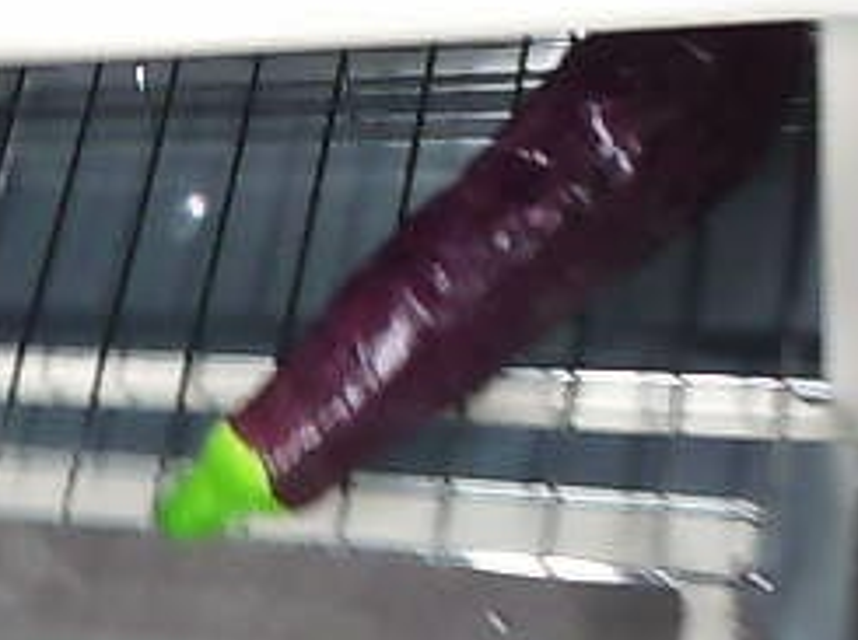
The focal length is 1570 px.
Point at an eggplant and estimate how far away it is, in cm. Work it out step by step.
Pixel: (502, 274)
Endpoints: (411, 216), (535, 340)
Apparent size = √((535 - 411)² + (340 - 216)²) = 175 px
Real size ≈ 3.7 cm
Depth = focal length × real size / apparent size = 1570 × 3.7 / 175 = 33.2 cm
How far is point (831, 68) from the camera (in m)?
0.234
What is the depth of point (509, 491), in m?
0.380
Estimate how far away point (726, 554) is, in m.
0.357
